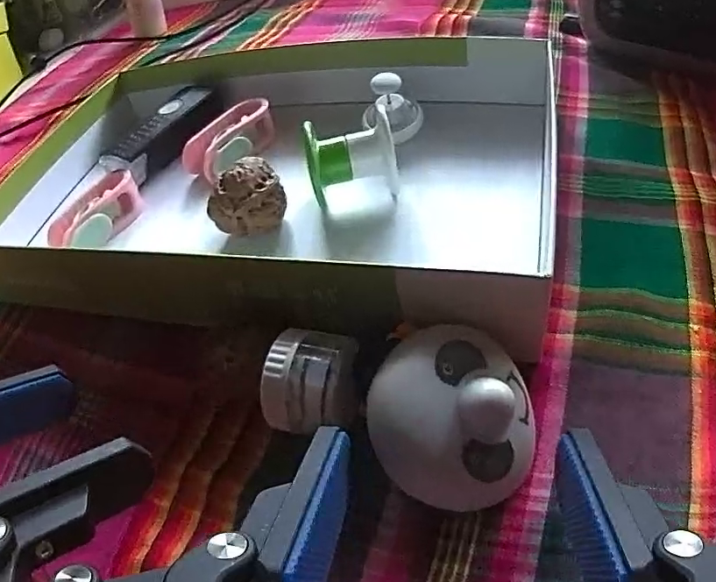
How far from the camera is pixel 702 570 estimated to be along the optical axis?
0.060 m

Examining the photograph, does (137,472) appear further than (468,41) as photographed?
No

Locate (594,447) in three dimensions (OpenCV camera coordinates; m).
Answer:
(0.048, 0.032, 0.099)

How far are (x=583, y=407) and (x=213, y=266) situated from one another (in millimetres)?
106

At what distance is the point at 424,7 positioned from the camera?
0.357 metres

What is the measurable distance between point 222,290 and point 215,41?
1.001 feet

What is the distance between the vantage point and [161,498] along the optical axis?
13.6 centimetres

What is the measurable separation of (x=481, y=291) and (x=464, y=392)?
2.5 cm

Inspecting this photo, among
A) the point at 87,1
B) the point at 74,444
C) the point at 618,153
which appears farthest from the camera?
the point at 87,1

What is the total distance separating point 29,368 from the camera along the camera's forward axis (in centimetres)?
18.1

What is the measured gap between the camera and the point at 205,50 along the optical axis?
0.366 metres

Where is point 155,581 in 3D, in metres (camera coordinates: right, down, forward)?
(-0.036, 0.047, 0.076)

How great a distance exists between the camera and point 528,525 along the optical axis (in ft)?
0.374

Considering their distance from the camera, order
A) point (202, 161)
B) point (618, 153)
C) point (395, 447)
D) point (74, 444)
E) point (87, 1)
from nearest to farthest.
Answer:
point (395, 447)
point (74, 444)
point (618, 153)
point (202, 161)
point (87, 1)

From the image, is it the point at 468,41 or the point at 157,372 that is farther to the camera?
the point at 468,41

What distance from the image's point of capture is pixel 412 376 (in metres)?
0.120

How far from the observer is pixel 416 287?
130mm

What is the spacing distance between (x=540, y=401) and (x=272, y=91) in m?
0.205

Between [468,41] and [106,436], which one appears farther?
[468,41]

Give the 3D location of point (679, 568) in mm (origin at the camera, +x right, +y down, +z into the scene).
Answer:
(46, 41, 61)

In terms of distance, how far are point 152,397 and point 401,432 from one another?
3.45 inches

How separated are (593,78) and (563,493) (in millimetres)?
229

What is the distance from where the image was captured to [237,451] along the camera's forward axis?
0.469 ft
